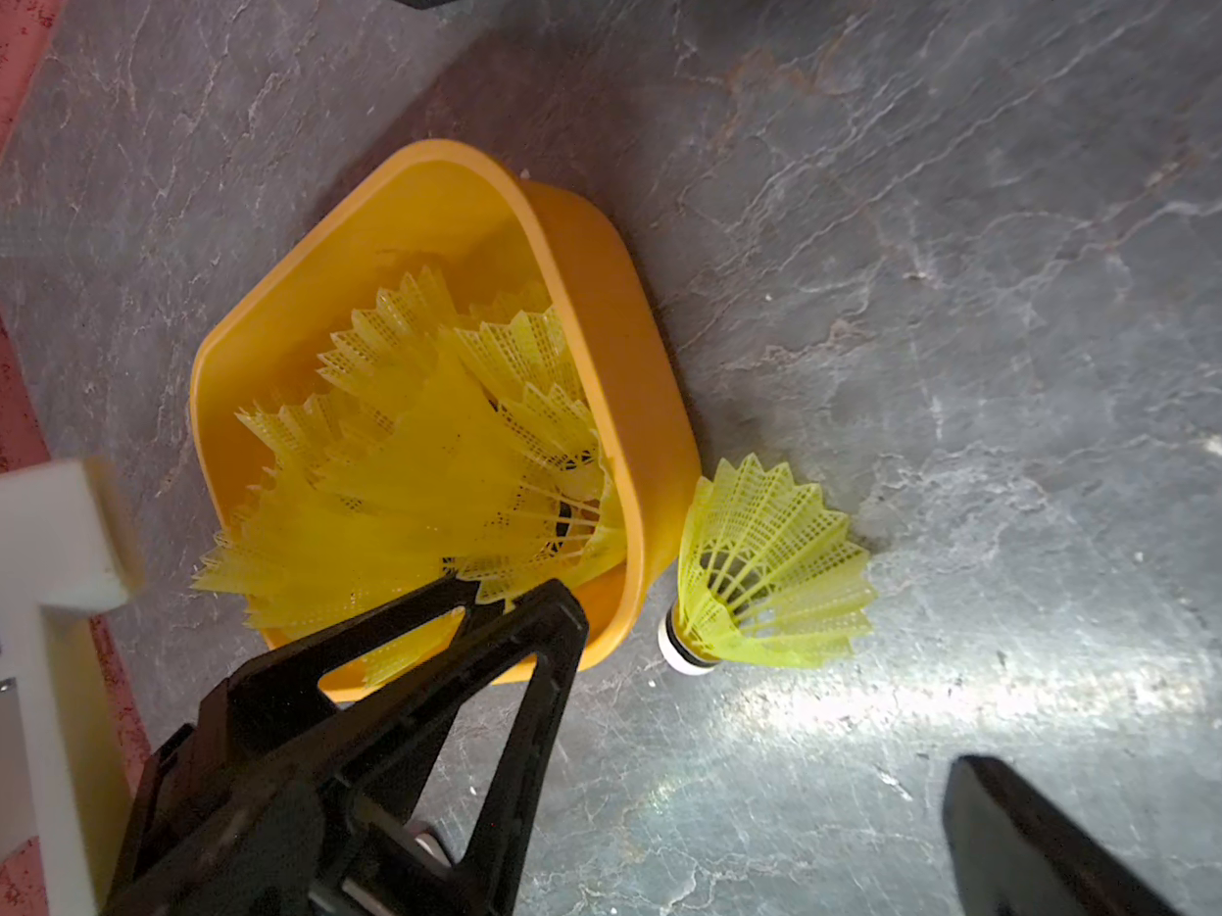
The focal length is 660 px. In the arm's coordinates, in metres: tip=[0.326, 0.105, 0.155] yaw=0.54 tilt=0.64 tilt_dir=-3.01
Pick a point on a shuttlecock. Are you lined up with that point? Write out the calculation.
Shuttlecock: pixel (774, 588)
Spot straight below the gripper: (890, 509)
Error right in the image ≈ -0.028 m
Error up in the image ≈ -0.023 m
Image right, in the arm's axes = (cos(yaw), sin(yaw)) = (cos(0.54), sin(0.54)) = (0.858, 0.514)
Image up, in the arm's axes = (-sin(yaw), cos(yaw)) = (-0.514, 0.858)
Move = error right · image right + error up · image up = -0.028 · (0.858, 0.514) + (-0.023) · (-0.514, 0.858) = (-0.012, -0.034) m
Target = tip + move = (0.326, 0.105) + (-0.012, -0.034) = (0.314, 0.071) m
Distance to move = √((-0.012)² + (-0.034)²) = 0.036 m
Lined up (within 0.02 m)? 0.036 ≥ 0.02, so no
